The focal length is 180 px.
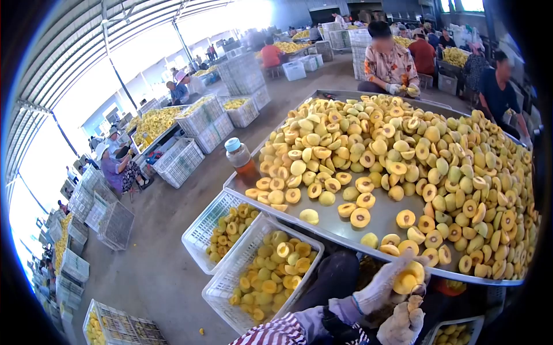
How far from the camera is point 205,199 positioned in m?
1.628

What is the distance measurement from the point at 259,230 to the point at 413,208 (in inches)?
29.13

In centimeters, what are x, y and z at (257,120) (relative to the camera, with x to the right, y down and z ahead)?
(-26.1, -69.1, 242.2)

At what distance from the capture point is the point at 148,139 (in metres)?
1.793

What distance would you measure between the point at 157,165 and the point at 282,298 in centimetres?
194.4

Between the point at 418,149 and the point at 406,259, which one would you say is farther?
the point at 418,149

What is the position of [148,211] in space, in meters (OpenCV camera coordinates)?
(-1.467, 0.480, 1.623)

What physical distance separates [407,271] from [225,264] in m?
0.744

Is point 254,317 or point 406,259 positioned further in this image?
point 254,317

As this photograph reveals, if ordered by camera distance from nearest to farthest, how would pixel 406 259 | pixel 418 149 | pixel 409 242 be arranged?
pixel 406 259 < pixel 409 242 < pixel 418 149

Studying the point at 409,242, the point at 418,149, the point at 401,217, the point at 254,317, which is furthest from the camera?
the point at 254,317

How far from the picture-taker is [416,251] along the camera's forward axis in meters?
0.369

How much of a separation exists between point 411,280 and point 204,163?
2091 millimetres

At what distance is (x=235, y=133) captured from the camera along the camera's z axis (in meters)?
2.183

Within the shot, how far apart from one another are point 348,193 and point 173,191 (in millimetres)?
1968

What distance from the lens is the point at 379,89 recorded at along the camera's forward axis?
3.606 ft

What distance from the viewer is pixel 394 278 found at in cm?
22.1

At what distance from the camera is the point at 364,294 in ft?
0.800

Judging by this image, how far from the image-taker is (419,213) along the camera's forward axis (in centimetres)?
55.3

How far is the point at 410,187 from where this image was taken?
1.810ft

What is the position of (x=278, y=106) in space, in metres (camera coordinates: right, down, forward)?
(0.031, -0.893, 2.391)

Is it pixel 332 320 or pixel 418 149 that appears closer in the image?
pixel 332 320

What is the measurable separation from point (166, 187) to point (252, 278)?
179.7cm
